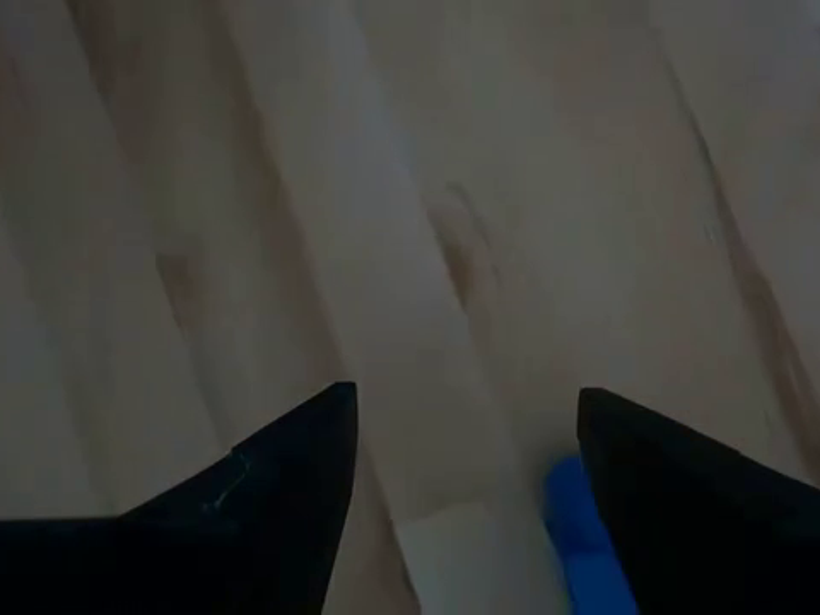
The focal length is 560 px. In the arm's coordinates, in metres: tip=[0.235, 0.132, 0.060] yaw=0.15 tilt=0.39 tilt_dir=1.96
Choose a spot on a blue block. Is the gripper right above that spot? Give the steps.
Blue block: pixel (579, 538)
Spot straight below the gripper: (474, 372)
Offset right in the picture ≈ 0.027 m
Offset up in the picture ≈ -0.040 m
Picture right, in the arm's axes = (cos(yaw), sin(yaw)) = (cos(0.15), sin(0.15)) = (0.989, 0.149)
Picture up, in the arm's axes = (-sin(yaw), cos(yaw)) = (-0.149, 0.989)
Move = offset right · picture right + offset up · picture up = 0.027 · (0.989, 0.149) + (-0.040) · (-0.149, 0.989) = (0.033, -0.036) m
Target = tip + move = (0.235, 0.132) + (0.033, -0.036) = (0.268, 0.096) m
Distance to move = √(0.033² + (-0.036)²) = 0.049 m
Lined up (within 0.02 m)? 0.049 ≥ 0.02, so no
